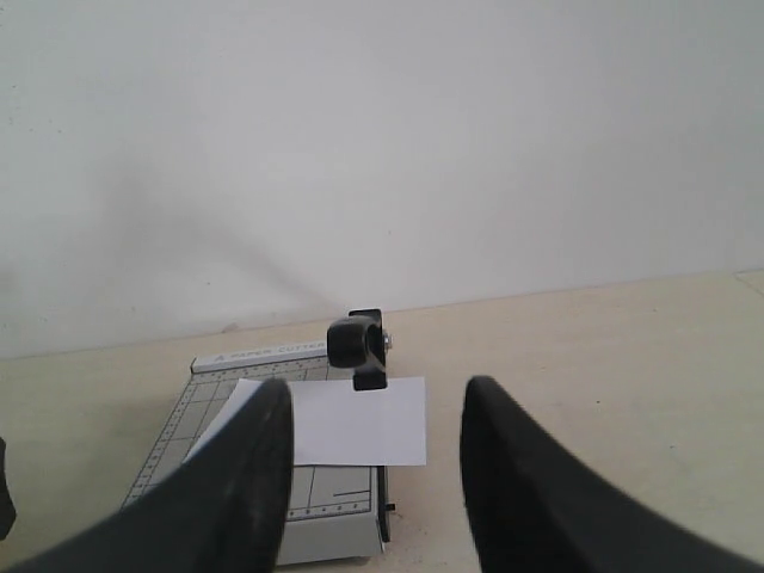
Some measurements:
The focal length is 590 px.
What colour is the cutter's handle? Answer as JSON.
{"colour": "black"}
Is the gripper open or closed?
It's open
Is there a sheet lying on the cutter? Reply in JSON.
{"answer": true}
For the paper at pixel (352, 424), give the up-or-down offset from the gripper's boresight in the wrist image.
down: 0.207 meters
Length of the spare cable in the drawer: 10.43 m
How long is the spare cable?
10.43 m
